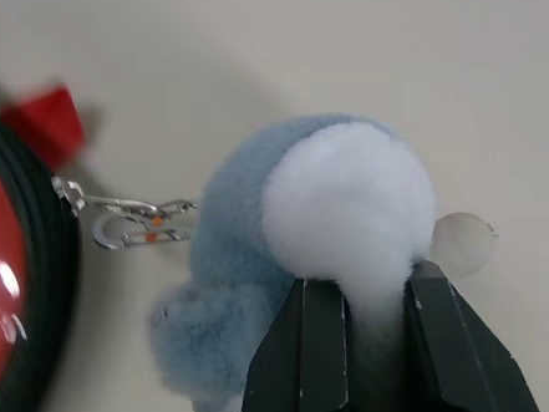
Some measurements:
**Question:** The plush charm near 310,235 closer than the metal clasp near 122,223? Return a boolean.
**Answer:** True

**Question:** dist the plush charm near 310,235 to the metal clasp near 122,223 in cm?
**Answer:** 11

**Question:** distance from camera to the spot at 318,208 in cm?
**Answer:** 8

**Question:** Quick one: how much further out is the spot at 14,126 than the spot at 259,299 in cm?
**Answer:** 7

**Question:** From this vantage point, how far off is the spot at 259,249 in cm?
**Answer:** 9

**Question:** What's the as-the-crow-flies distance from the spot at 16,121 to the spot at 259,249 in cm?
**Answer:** 12

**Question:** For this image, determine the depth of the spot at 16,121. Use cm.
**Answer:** 16

